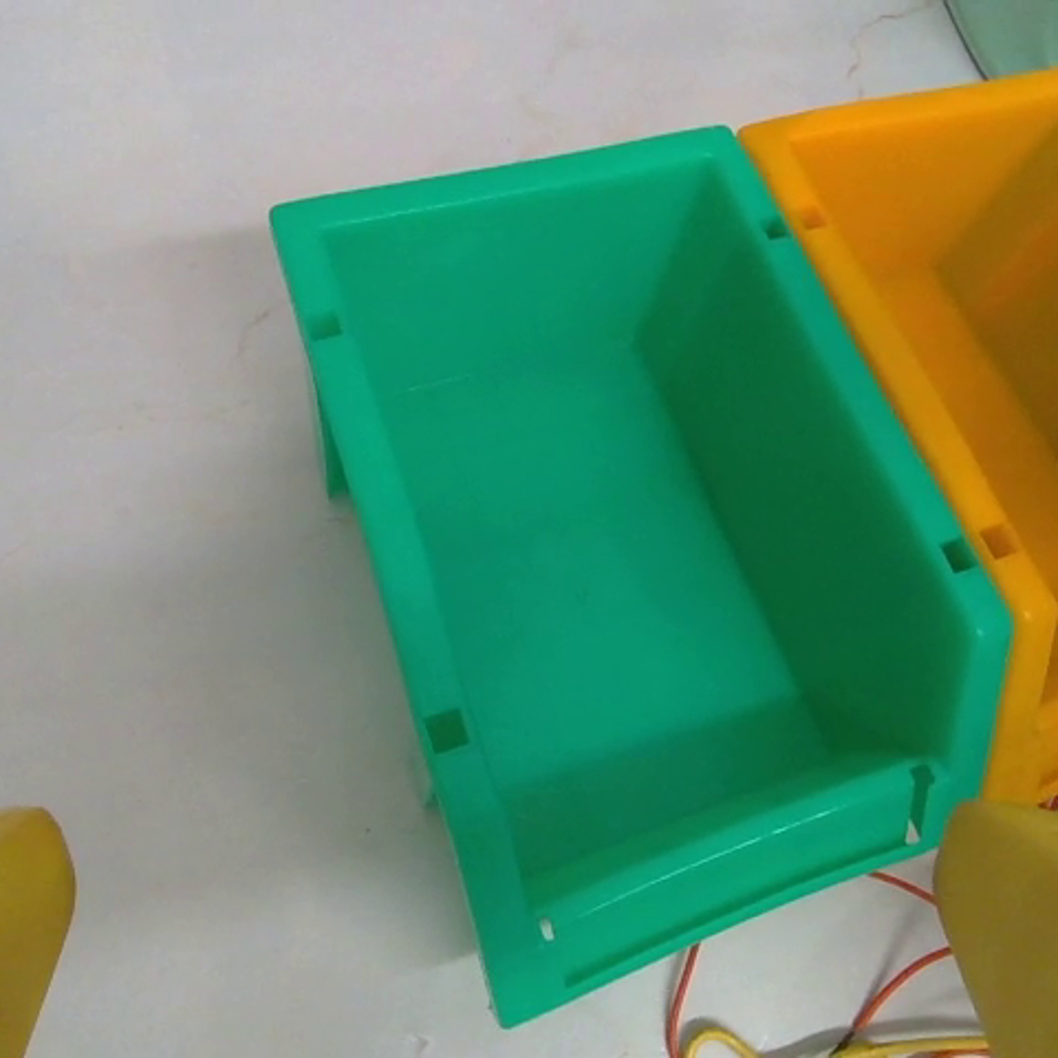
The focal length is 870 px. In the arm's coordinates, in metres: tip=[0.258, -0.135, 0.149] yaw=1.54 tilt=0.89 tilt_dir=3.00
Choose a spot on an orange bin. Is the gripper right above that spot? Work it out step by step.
Orange bin: pixel (992, 230)
Going straight down, the gripper lands at: (447, 880)
Gap right in the image ≈ 0.177 m
Gap up in the image ≈ 0.198 m
Image right, in the arm's axes = (cos(yaw), sin(yaw)) = (cos(1.54), sin(1.54)) = (0.031, 1.000)
Image up, in the arm's axes = (-sin(yaw), cos(yaw)) = (-1.000, 0.031)
Move = gap right × image right + gap up × image up = 0.177 × (0.031, 1.000) + 0.198 × (-1.000, 0.031) = (-0.193, 0.183) m
New position = tip + move = (0.258, -0.135) + (-0.193, 0.183) = (0.065, 0.048) m
Length of the move = √((-0.193)² + 0.183²) = 0.266 m
Lined up (within 0.02 m)? 0.266 ≥ 0.02, so no
